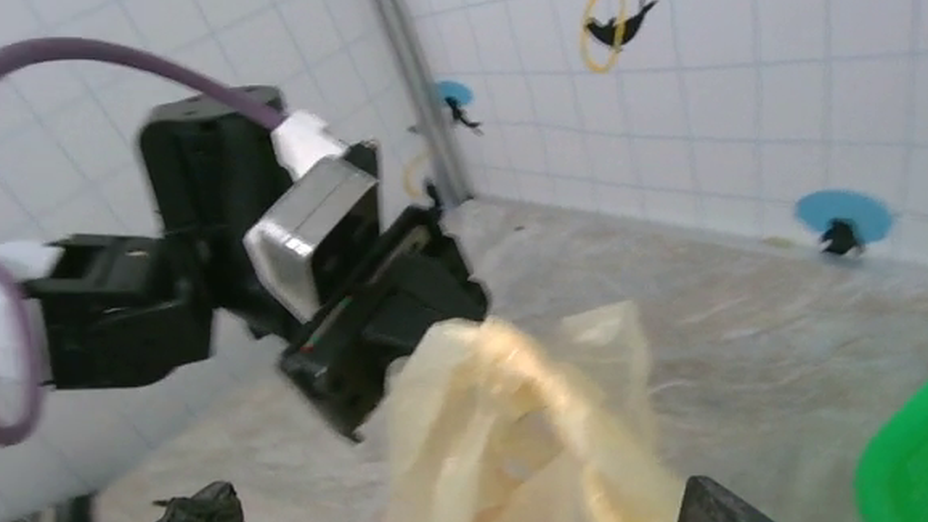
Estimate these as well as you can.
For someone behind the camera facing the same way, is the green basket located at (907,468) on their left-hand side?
No.
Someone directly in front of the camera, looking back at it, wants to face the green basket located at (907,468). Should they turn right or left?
Left.
